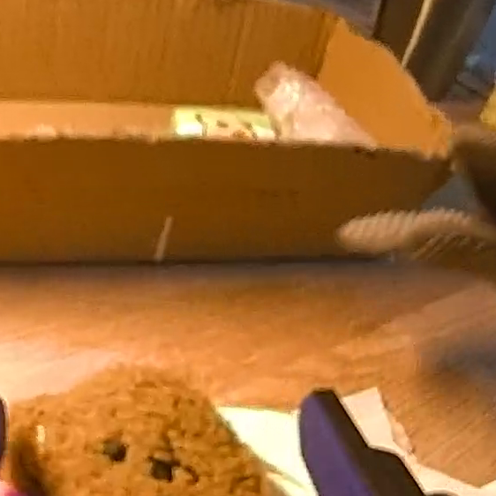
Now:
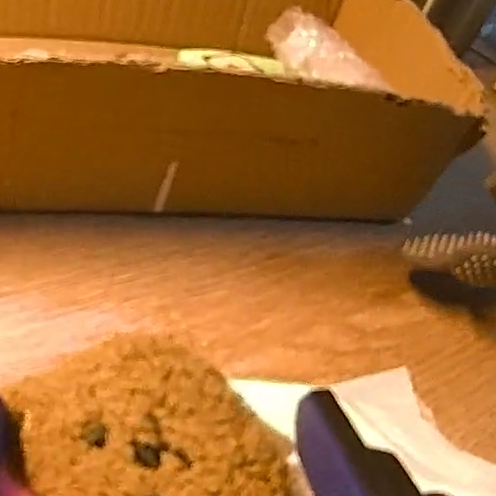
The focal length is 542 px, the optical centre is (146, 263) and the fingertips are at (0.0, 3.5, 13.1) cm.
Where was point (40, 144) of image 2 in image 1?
[50, 206]
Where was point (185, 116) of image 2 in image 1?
[178, 177]
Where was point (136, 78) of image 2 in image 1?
[132, 148]
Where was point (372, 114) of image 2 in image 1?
[346, 167]
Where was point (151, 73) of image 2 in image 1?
[145, 144]
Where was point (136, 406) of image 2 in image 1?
[152, 427]
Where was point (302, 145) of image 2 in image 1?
[282, 197]
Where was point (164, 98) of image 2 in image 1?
[158, 163]
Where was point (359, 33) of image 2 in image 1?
[339, 85]
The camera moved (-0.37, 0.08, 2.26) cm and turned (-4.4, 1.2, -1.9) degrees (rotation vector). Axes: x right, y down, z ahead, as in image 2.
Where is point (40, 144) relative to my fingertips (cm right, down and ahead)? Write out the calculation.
Same point in image 1: (50, 206)
Lens distortion: too large to triangulate
Depth by eye ≈ 15.0 cm
Right of the camera = (x - centre x) * depth / focal length = (40 - 146) * 15.0 / 542 = -2.9 cm
Down from the camera = (y - centre y) * depth / focal length = (144 - 263) * 15.0 / 542 = -3.3 cm
Offset = (right, down, depth) - fingertips = (-2.9, -3.3, 15.0) - (0.0, 3.5, 13.1) = (-2.9, -6.8, 1.9) cm
Between the fingers? no
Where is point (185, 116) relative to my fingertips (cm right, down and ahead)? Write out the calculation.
Same point in image 1: (178, 177)
Lens distortion: too large to triangulate
Depth by eye ≈ 14.6 cm
Right of the camera = (x - centre x) * depth / focal length = (185 - 146) * 14.6 / 542 = 1.1 cm
Down from the camera = (y - centre y) * depth / focal length = (116 - 263) * 14.6 / 542 = -4.0 cm
Offset = (right, down, depth) - fingertips = (1.1, -4.0, 14.6) - (0.0, 3.5, 13.1) = (1.1, -7.5, 1.5) cm
Between the fingers? no
